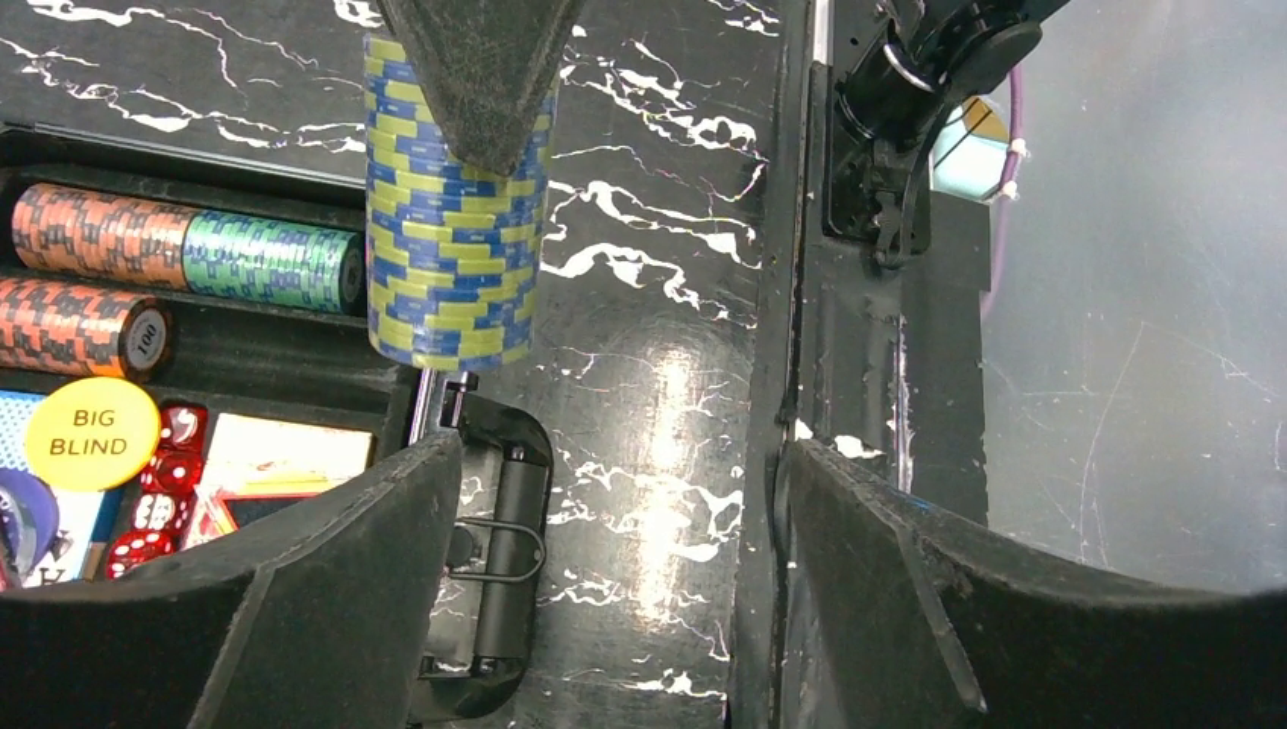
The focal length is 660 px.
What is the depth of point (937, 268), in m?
0.413
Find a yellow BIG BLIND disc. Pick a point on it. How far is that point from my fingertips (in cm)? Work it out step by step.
Where the fingertips would meet: pixel (621, 449), depth ≈ 14.9 cm
Yellow BIG BLIND disc: pixel (96, 421), depth ≈ 27.3 cm
Forward = object depth - fingertip depth = 27.3 - 14.9 = 12.4 cm
Right of the fingertips ≈ -22.3 cm
Down from the fingertips ≈ 0.4 cm
Total distance = √(forward² + right² + down²) = √(12.4² + (-22.3)² + 0.4²) = 25.5 cm
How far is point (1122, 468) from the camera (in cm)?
39.8
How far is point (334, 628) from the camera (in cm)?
8.8
